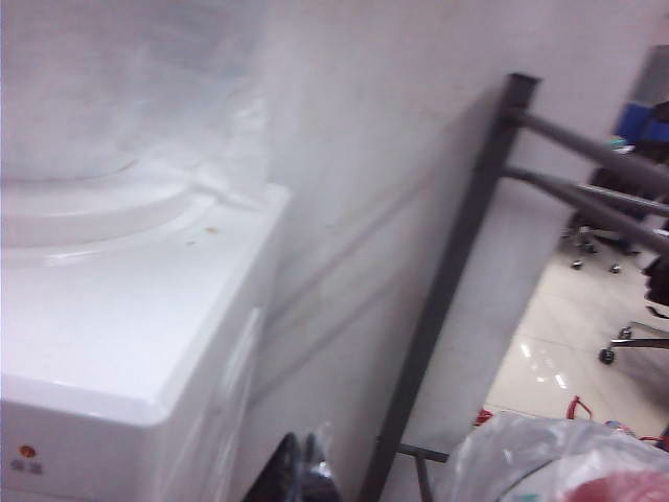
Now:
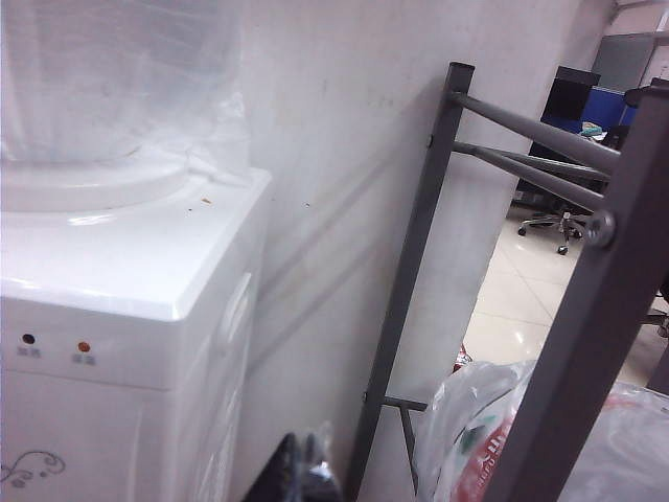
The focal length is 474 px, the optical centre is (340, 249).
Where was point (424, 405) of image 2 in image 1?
[444, 456]
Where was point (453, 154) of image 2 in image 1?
[501, 179]
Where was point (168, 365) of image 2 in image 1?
[144, 480]
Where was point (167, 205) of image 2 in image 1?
[164, 236]
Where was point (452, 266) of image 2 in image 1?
[487, 304]
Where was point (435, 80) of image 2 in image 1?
[489, 91]
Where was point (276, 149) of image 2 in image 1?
[297, 161]
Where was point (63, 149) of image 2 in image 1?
[34, 164]
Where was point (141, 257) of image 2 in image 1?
[120, 319]
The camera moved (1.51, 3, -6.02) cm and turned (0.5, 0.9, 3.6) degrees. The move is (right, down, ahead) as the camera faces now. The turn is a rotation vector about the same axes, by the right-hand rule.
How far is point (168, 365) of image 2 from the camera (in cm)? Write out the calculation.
Match in image 1: (144, 480)
Lens distortion: small
Without the rotation = (144, 480) rotated by (-0.5, -0.9, -3.6) degrees = (150, 499)
Disparity in y = 499 - 365 = 134 px
Pixels from centre = 499 - 249 = 250 px
Depth = (focal length · move down - pixels from centre · move ahead) / disparity = (474 · 3 - 250 · (-6.02)) / 134 = (1422 - (-1505)) / 134 = 2927 / 134 = 21.8 cm
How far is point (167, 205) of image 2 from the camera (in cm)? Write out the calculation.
Match in image 1: (164, 236)
Lens distortion: small
Without the rotation = (164, 236) rotated by (-0.5, -0.9, -3.6) degrees = (155, 251)
Disparity in y = 251 - 205 = 46 px
Pixels from centre = 251 - 249 = 2 px
Depth = (focal length · move down - pixels from centre · move ahead) / disparity = (474 · 3 - 2 · (-6.02)) / 46 = (1422 - (-12.04)) / 46 = 1434.04 / 46 = 31.2 cm
